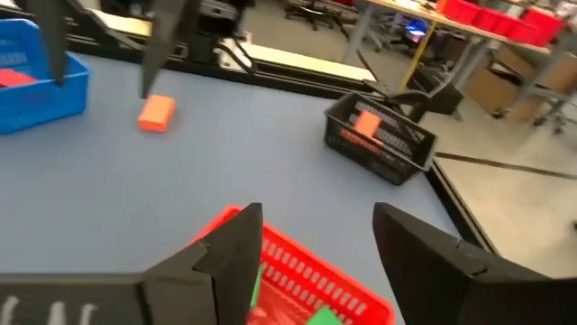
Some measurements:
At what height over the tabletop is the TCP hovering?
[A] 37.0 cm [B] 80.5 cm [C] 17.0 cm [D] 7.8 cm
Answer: C
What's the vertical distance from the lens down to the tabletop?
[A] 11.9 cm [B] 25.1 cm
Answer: B
